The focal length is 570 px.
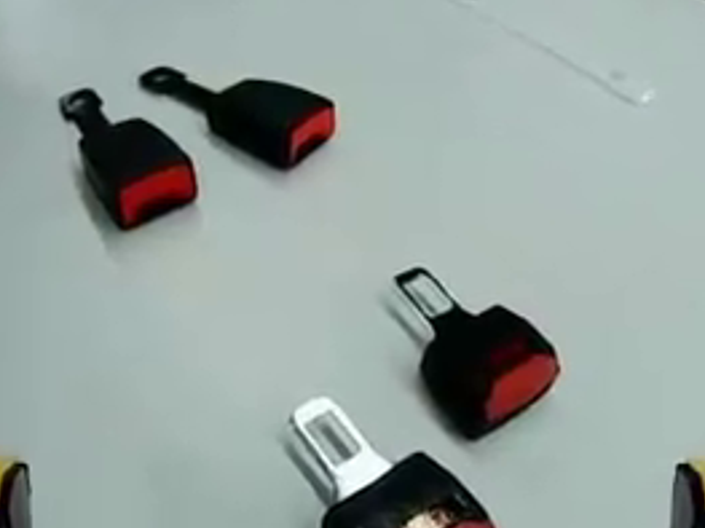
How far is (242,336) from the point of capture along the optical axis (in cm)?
27.2

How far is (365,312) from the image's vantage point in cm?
29.2

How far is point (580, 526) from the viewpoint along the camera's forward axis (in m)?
0.221

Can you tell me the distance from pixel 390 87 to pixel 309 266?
223 millimetres

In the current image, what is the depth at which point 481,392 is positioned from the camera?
0.235 m

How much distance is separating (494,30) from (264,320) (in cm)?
48.5

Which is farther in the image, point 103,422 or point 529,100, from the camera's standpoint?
point 529,100

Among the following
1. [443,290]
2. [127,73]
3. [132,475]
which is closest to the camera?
[132,475]

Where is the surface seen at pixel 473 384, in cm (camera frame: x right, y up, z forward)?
(5.2, -5.2, 23.7)

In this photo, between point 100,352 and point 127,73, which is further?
point 127,73

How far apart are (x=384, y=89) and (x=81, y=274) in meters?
0.291

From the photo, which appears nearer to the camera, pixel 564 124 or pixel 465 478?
pixel 465 478

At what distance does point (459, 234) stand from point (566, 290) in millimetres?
74

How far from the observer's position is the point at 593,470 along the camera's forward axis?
24.2 cm

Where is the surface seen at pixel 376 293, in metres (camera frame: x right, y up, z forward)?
(0.013, -0.016, 0.302)

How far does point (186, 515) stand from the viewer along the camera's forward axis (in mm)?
206

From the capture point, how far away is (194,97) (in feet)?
1.318

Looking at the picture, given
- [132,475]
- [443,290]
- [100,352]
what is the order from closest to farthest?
[132,475] → [100,352] → [443,290]

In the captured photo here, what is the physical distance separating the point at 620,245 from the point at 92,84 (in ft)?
1.386

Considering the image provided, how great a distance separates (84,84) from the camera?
0.415 m

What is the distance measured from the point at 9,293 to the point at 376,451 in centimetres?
20.5

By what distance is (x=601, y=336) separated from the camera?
30.0 cm

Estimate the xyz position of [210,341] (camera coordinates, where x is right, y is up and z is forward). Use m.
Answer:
(-0.068, -0.038, 0.266)
